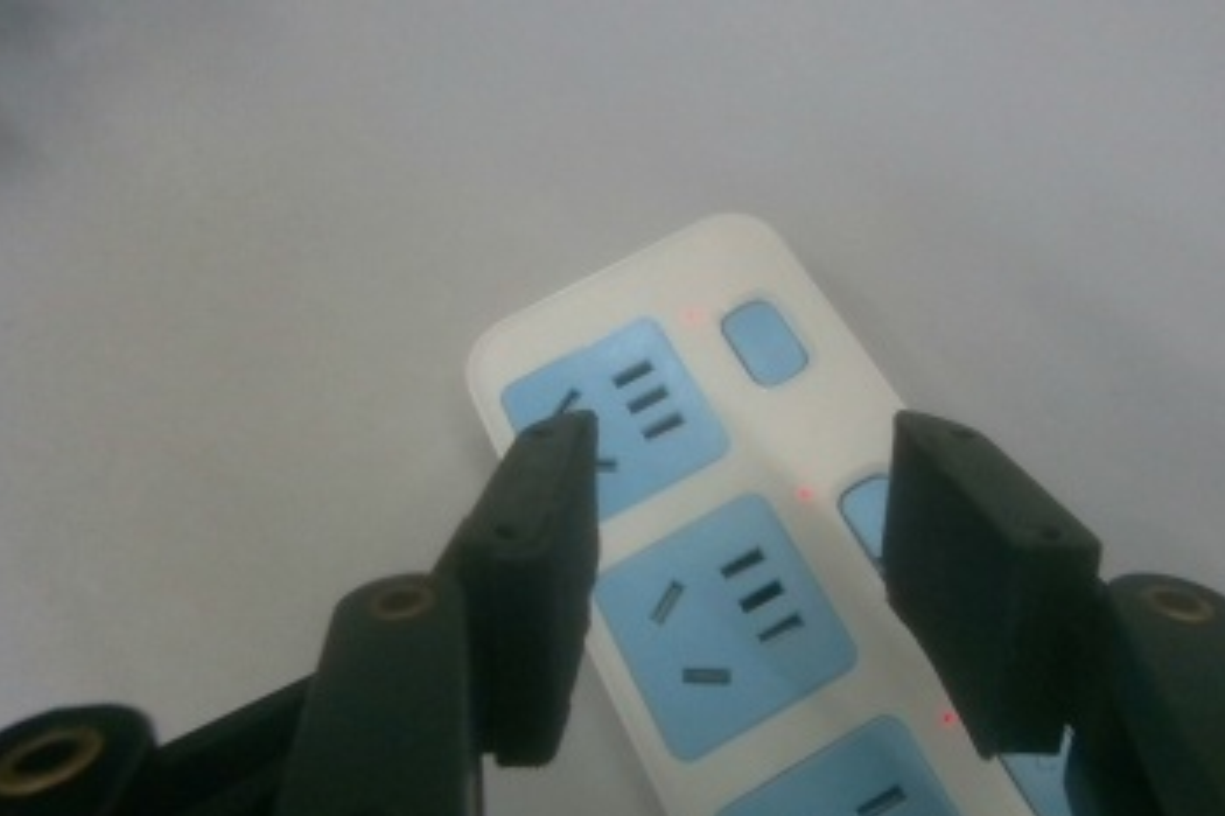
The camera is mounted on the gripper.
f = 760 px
The estimated depth of the white power strip located at (789, 723) from the camera is 5 inches.
